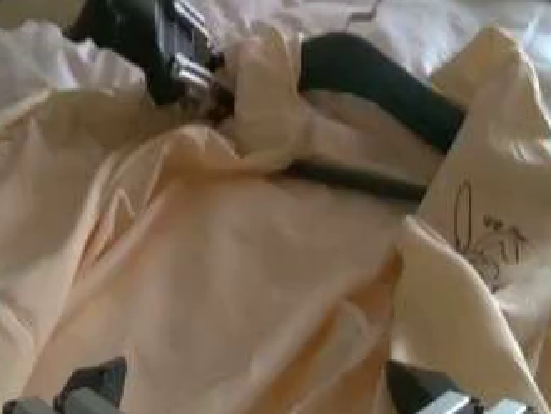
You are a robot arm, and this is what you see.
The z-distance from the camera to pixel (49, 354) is 27.5 centimetres.
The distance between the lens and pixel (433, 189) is 37.9 centimetres.
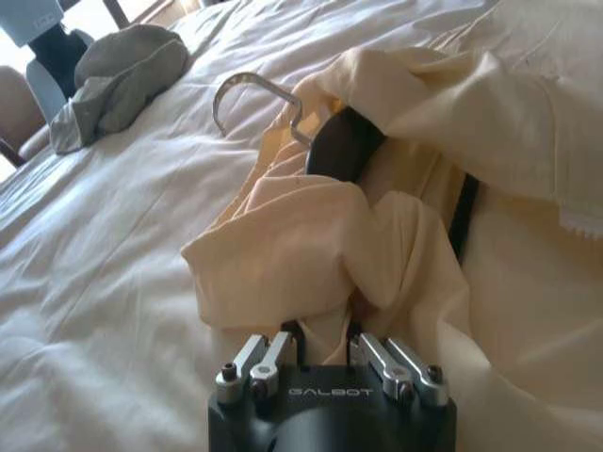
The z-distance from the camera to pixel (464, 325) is 16.5 centimetres.
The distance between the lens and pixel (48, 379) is 30.8 centimetres.
